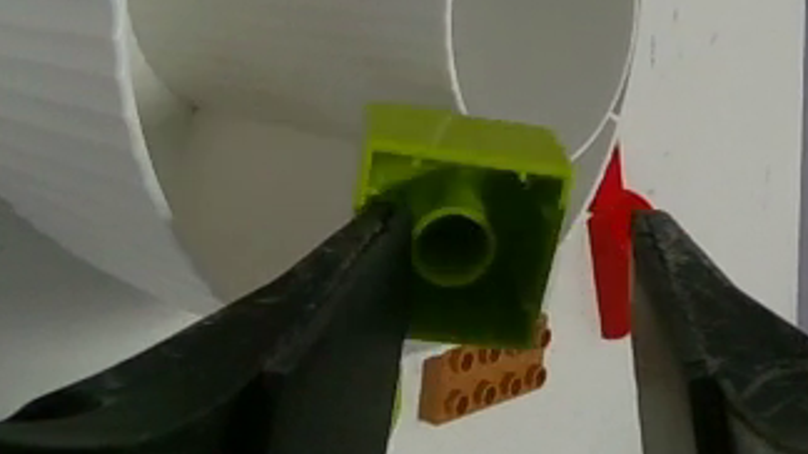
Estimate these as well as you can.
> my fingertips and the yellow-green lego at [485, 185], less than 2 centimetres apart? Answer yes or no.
yes
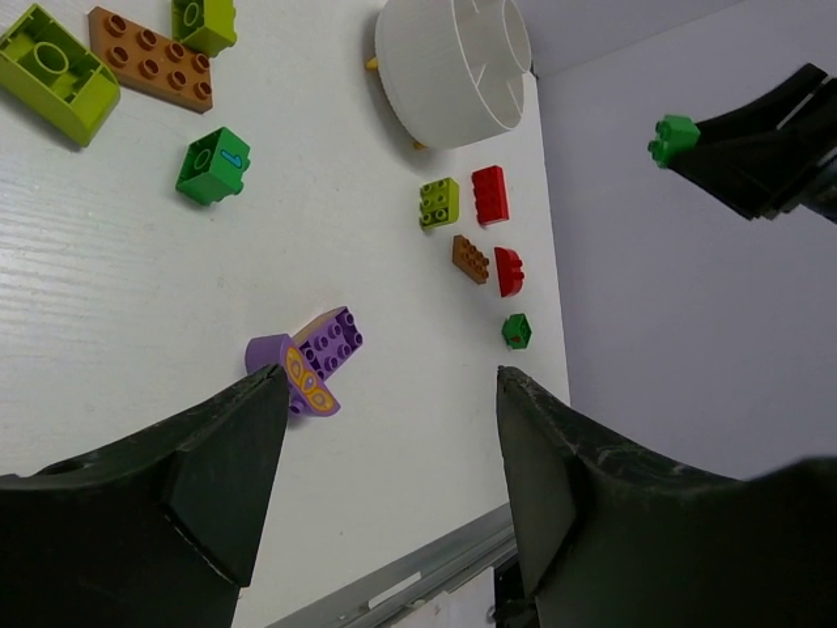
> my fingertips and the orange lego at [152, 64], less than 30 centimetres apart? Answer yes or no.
yes
